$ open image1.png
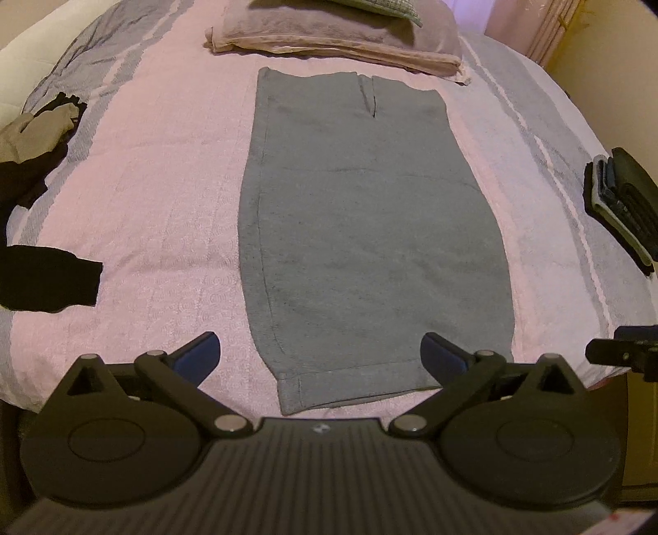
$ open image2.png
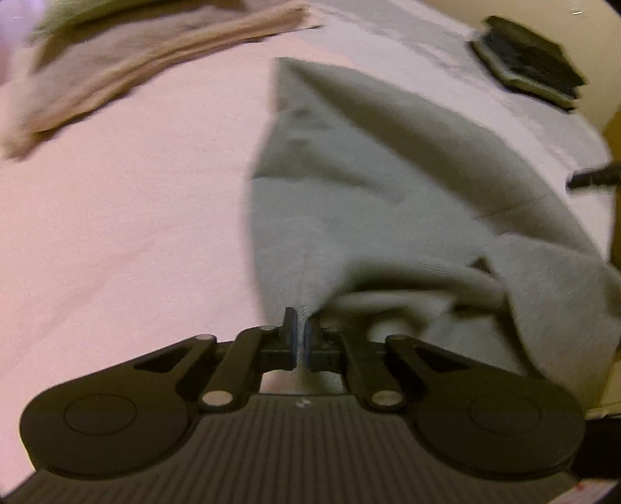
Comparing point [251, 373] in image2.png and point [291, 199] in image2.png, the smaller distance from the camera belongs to point [251, 373] in image2.png.
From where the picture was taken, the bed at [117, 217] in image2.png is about 28.3 centimeters away.
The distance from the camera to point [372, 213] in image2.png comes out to 28.0 centimeters.
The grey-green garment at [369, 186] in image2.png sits 29.6 centimeters from the camera.
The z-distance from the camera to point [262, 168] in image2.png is 30.3 centimeters.
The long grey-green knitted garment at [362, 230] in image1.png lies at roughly 46.0 centimeters from the camera.
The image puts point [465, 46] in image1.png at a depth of 85.2 centimeters.
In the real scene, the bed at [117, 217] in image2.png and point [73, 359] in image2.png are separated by 16.7 centimeters, point to point.
